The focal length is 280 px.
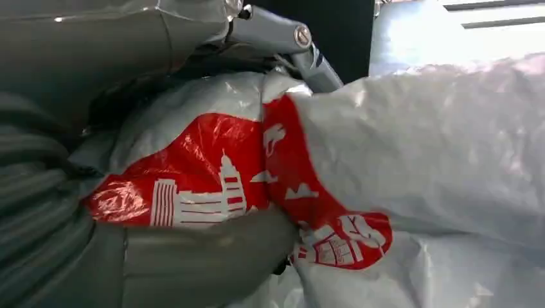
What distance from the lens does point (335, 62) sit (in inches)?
9.74

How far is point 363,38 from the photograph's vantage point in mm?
239

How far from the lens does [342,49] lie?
0.24 m
